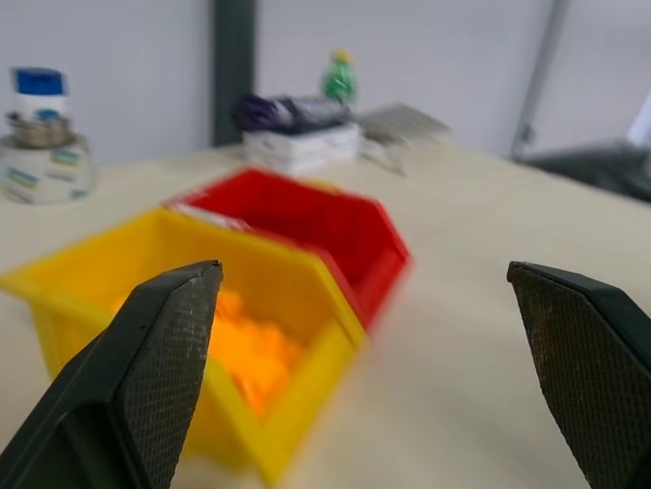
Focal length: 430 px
- How far are pixel (x=419, y=140) and pixel (x=565, y=306) from each other?
(a) 69.8 centimetres
(b) 32.3 centimetres
- a
- Say which is nearer to the lens: pixel (x=259, y=418) or pixel (x=345, y=203).
(a) pixel (x=259, y=418)
(b) pixel (x=345, y=203)
- a
- What's the camera depth reading for pixel (x=419, y=140)?
(a) 36.2 centimetres
(b) 151.3 centimetres
(c) 74.0 centimetres
- c
- Is pixel (x=253, y=103) or is pixel (x=154, y=403) the farther one from the camera?
(a) pixel (x=154, y=403)
(b) pixel (x=253, y=103)
- b
- Please tell me the depth of pixel (x=565, y=306) as seen from the camera.
(a) 7.9 centimetres
(b) 4.1 centimetres
(c) 2.2 centimetres
- a
- How far back from the lens is pixel (x=184, y=201)?
(a) 32.3 centimetres
(b) 216.2 centimetres
(c) 60.9 centimetres
(d) 114.7 centimetres
- a
- What's the spatial distance between pixel (x=253, y=103) and pixel (x=184, y=201)?
(a) 30.3 centimetres
(b) 13.5 centimetres
(c) 20.3 centimetres
- a
